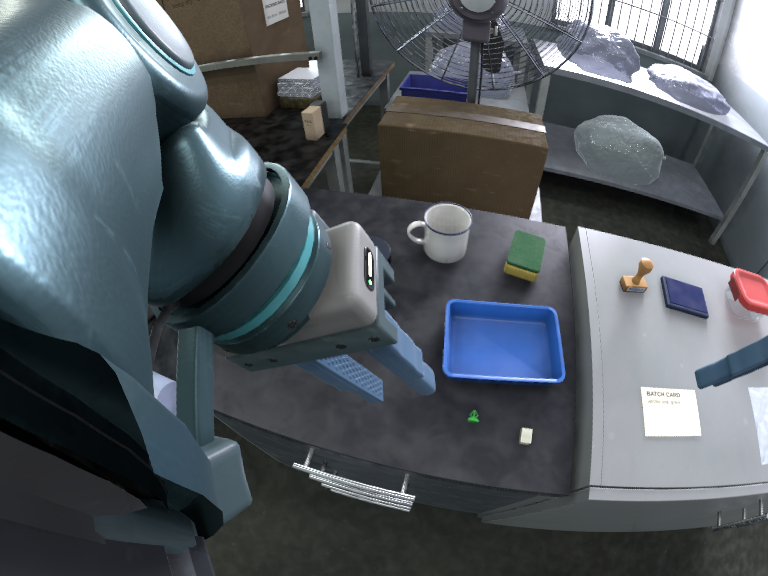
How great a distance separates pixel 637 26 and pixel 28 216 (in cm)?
305.7

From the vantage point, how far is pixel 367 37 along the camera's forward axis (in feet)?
3.902

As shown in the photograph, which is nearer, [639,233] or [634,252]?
[634,252]

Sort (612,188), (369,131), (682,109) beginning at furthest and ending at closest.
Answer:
(369,131)
(612,188)
(682,109)

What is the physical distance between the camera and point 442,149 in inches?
39.02

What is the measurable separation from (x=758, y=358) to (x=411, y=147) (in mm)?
988

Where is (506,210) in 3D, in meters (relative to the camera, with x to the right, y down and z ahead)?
(0.389, -0.246, 1.096)

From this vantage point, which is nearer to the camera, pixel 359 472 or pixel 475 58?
pixel 359 472

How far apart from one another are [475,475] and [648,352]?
347mm

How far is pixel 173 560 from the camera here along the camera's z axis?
0.95 inches

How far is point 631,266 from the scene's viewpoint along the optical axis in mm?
596

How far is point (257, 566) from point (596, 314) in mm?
1229

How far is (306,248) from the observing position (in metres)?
0.118

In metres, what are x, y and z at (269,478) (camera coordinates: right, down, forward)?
(-0.400, 0.665, 1.110)

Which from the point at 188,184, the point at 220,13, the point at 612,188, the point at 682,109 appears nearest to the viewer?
the point at 188,184

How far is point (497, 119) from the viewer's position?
0.988 meters

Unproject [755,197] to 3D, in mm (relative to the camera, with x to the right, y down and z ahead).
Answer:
(2264, -552, 1338)

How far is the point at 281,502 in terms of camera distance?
1057 millimetres

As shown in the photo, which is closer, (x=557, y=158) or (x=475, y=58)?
(x=475, y=58)

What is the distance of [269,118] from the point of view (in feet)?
3.687

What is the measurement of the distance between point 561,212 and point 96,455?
218.7cm

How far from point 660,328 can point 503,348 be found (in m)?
0.299

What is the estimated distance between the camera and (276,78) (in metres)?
1.119
